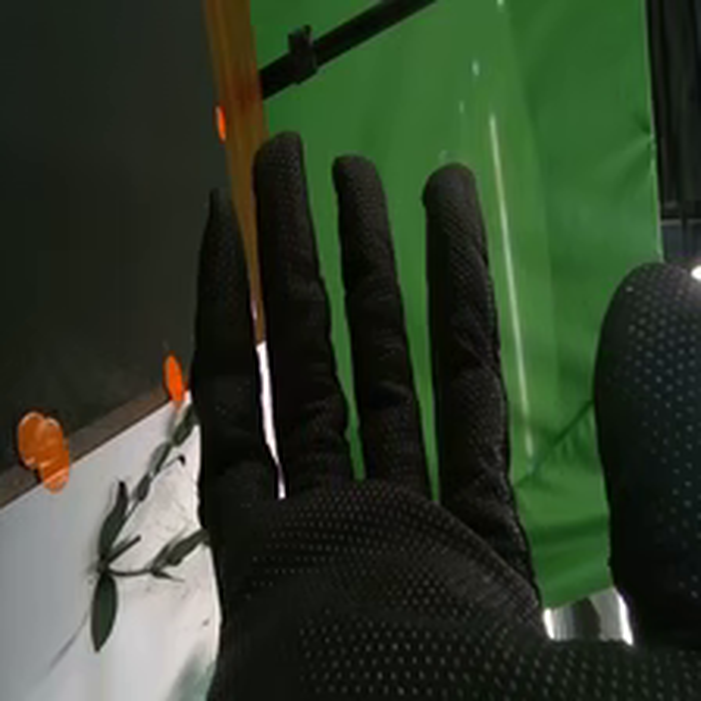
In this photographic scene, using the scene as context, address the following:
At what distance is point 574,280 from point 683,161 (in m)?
0.413

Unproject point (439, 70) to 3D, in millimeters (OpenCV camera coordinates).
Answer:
(300, -545, 1230)

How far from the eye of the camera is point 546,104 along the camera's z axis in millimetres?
1202

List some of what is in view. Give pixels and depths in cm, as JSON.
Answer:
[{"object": "leafy sprig", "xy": [104, 611], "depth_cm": 15.9}]

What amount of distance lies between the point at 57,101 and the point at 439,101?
1.229 meters

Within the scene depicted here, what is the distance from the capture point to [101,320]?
0.179 m

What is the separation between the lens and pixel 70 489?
152 millimetres

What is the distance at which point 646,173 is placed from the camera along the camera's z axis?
118.6cm

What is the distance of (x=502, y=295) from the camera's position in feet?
4.199

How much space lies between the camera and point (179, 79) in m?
0.281

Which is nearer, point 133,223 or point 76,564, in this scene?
point 76,564

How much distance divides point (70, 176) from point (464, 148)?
124.5 cm

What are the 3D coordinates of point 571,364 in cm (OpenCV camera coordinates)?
(78.6, 3.4, 127.1)

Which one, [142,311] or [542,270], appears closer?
[142,311]

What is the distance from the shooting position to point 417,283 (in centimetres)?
130.6

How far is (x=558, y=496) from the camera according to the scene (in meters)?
1.289

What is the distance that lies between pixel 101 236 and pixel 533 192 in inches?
52.24
